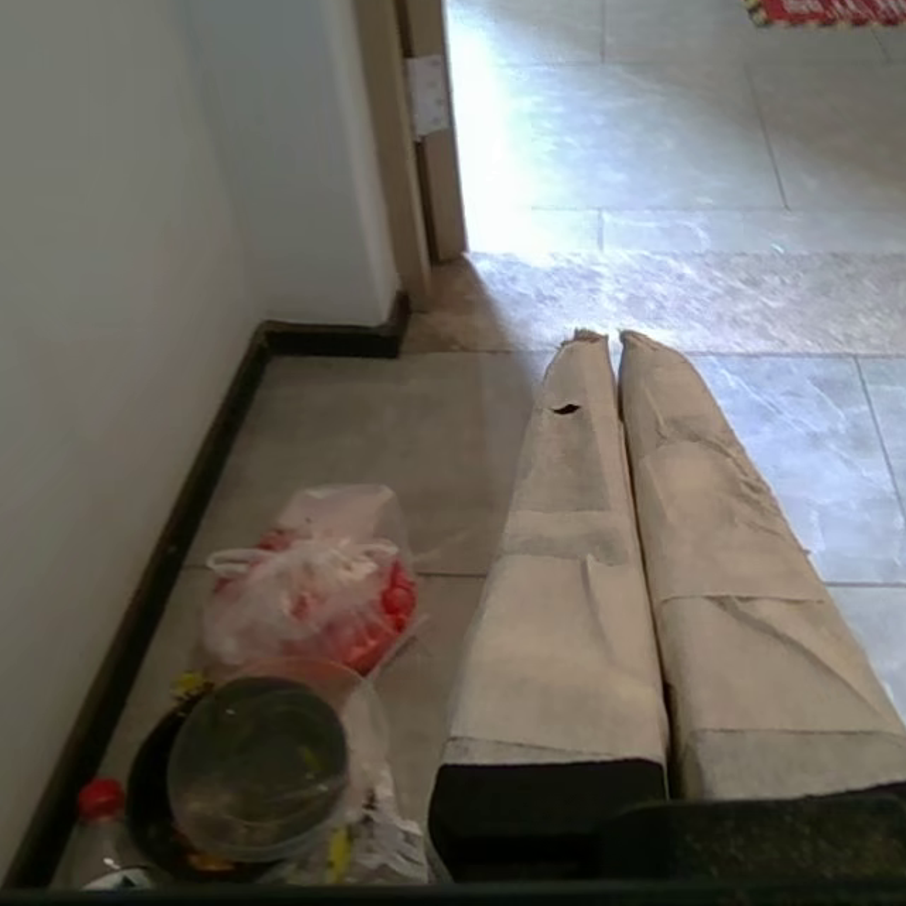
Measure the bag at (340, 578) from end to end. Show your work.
Physical size ≈ 18.3 cm
Edge pixels: (213, 572), (414, 582)
Apparent size = √((414 - 213)² + (582 - 572)²) = 201 px
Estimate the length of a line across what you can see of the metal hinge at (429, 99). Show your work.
Physical size ≈ 9.7 cm
Edge pixels: (424, 55), (434, 132)
Apparent size = √((434 - 424)² + (132 - 55)²) = 78 px
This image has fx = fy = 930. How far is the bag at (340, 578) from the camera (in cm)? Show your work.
Distance = focal length · physical size / apparent size = 930 · 18.3 / 201 = 84.7 cm
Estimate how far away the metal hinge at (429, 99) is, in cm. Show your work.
Distance = focal length · physical size / apparent size = 930 · 9.7 / 78 = 115.7 cm
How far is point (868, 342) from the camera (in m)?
1.208
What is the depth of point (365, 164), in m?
1.079
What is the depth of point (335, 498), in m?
0.896
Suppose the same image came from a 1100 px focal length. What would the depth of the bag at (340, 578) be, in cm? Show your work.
Distance = focal length · physical size / apparent size = 1100 · 18.3 / 201 = 100.1 cm
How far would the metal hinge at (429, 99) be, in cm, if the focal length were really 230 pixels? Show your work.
Distance = focal length · physical size / apparent size = 230 · 9.7 / 78 = 28.6 cm
